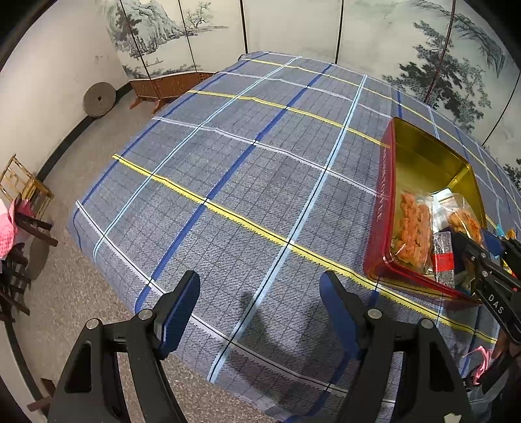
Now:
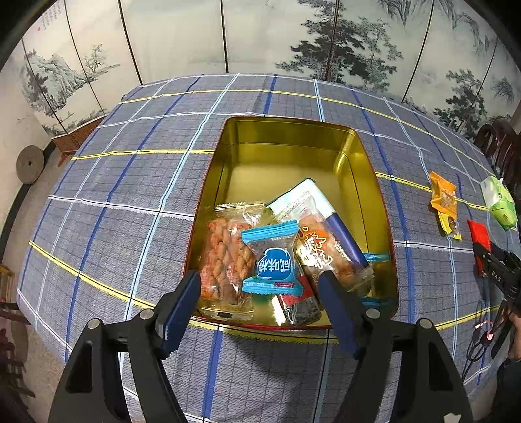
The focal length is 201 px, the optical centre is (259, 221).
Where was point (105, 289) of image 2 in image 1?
[251, 227]
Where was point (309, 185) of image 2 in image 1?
[450, 193]
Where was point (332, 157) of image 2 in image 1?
[448, 179]
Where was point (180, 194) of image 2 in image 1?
[346, 161]
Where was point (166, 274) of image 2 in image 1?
[335, 228]
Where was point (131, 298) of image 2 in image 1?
[288, 243]
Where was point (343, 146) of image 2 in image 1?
[457, 174]
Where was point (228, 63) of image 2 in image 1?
[338, 61]
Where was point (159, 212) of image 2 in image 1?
[325, 170]
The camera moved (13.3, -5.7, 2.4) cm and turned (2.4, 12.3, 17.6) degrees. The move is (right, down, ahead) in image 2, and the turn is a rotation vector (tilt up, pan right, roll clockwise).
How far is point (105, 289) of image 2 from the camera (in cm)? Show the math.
Match in image 1: (251, 227)
Lens distortion: too large to triangulate
Depth by eye ≈ 17.4 cm
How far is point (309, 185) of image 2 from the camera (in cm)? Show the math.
Match in image 1: (450, 193)
Lens distortion: too large to triangulate
Depth by eye ≈ 19.2 cm
